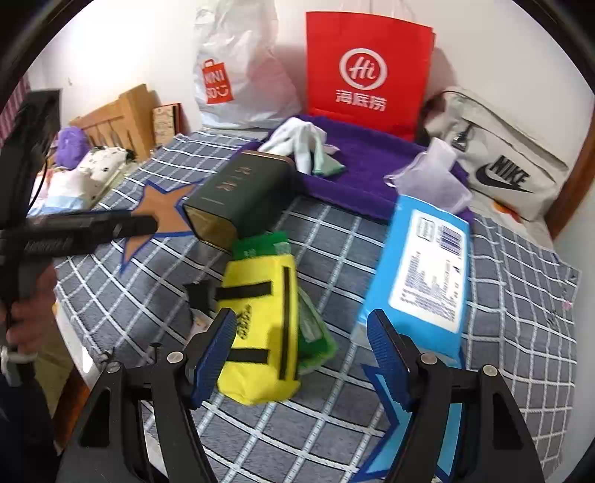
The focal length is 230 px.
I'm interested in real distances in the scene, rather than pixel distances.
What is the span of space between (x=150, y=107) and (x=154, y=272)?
860 millimetres

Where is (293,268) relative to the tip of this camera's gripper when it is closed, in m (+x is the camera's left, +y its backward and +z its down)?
(0.008, -0.034, -0.026)

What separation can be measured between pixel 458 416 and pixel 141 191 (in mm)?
542

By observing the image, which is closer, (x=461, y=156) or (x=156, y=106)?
(x=461, y=156)

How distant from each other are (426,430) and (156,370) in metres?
0.088

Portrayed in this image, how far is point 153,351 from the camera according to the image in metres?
0.177

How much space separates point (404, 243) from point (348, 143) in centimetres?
29.1

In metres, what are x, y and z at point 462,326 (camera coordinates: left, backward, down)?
(-0.127, -0.143, 0.059)

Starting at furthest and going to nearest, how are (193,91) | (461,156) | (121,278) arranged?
(193,91) → (461,156) → (121,278)

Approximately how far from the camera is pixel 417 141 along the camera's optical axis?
0.388 m

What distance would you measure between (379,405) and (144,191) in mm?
452

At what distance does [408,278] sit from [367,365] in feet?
0.275

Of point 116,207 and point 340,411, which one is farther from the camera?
point 116,207

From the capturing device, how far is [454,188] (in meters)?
0.252

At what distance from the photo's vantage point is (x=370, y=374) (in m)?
0.173

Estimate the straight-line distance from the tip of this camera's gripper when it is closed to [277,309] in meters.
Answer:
0.026

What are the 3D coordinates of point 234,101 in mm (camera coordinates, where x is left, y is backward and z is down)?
(136, -370, -303)

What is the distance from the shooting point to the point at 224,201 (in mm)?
212

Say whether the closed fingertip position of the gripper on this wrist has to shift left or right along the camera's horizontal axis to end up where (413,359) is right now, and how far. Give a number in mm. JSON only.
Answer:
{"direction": "right", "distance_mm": 41}

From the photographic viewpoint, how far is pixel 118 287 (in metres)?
0.217

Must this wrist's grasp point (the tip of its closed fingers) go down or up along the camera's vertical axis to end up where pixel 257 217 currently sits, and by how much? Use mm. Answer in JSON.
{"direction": "up", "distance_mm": 73}

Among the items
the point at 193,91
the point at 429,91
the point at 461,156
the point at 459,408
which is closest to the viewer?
the point at 459,408

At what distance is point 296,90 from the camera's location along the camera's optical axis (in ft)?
1.430

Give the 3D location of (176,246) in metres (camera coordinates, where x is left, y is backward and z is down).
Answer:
(0.157, -0.256, -0.008)

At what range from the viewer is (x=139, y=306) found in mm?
205

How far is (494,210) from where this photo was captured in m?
0.316
